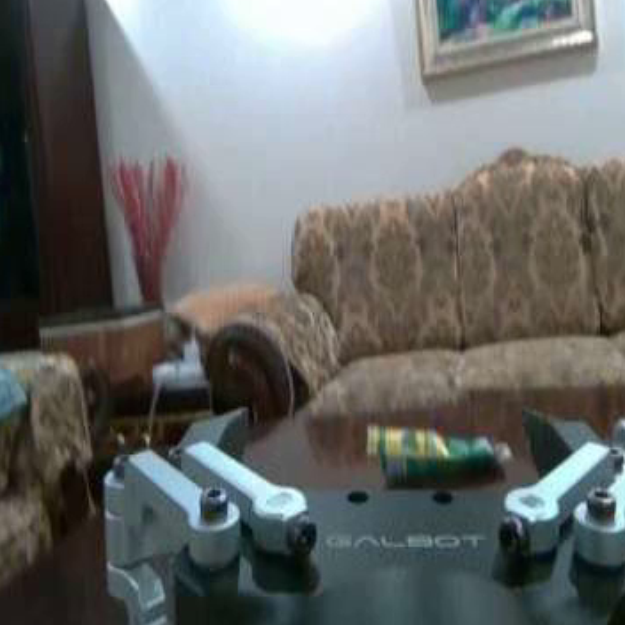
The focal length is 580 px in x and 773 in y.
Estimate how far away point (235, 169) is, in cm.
300.1
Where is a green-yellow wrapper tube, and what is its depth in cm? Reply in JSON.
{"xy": [412, 453], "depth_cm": 102.1}
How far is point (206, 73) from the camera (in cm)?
303.3
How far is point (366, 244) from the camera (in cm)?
252.2
